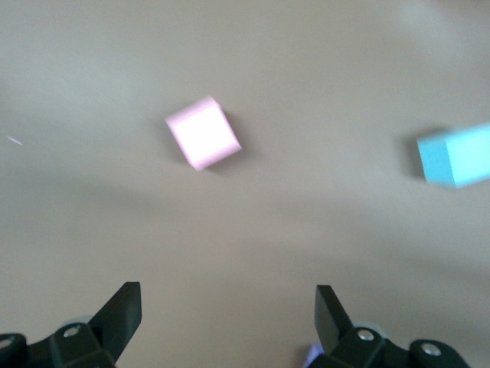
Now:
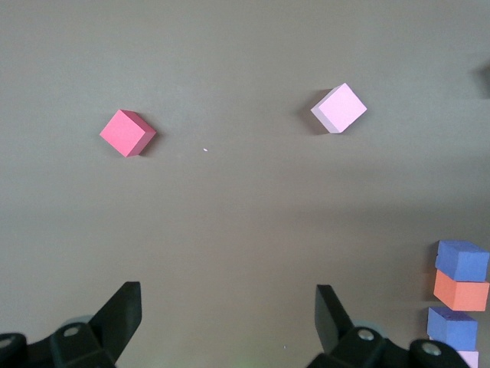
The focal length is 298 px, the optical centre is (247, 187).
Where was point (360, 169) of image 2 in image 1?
[233, 227]
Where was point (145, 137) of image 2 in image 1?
out of view
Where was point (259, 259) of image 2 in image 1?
[66, 315]
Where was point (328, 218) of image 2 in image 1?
[174, 282]
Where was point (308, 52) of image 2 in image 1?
[198, 50]
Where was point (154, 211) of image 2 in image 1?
out of view
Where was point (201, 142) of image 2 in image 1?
[17, 130]
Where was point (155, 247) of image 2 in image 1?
out of view
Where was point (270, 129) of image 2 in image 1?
[121, 138]
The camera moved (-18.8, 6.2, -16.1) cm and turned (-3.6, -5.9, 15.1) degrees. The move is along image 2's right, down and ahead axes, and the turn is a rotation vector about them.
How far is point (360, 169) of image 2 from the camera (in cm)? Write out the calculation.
In image 1: (233, 227)
Lens distortion: small
Corrected for the turn = (233, 227) rotated by (3.6, 5.9, -15.1) degrees = (272, 207)
Shift in x = 272 - 360 = -88 px
Pixels from centre = 272 - 247 = 25 px
Depth = (focal length · move right - pixels from centre · move ahead) / shift = (298 · (-18.8) - 25 · (-16.1)) / (-88) = (-5602.4 - (-402.5)) / (-88) = -5199.9 / (-88) = 59.1 cm
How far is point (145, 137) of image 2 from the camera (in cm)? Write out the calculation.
In image 1: out of view, so can't triangulate
Depth ≈ 54.4 cm
